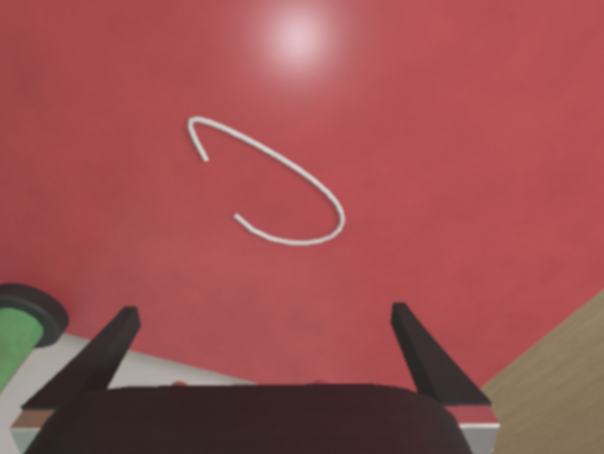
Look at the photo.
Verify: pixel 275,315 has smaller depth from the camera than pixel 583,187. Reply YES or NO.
NO.
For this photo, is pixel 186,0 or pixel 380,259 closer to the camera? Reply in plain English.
Of pixel 380,259 and pixel 186,0, the one nearer the lens is pixel 186,0.
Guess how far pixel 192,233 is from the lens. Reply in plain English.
The camera depth at pixel 192,233 is 32 centimetres.
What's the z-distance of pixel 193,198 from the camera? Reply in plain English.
The camera sees pixel 193,198 at a depth of 30 centimetres.
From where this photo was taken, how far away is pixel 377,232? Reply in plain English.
The camera depth at pixel 377,232 is 32 centimetres.
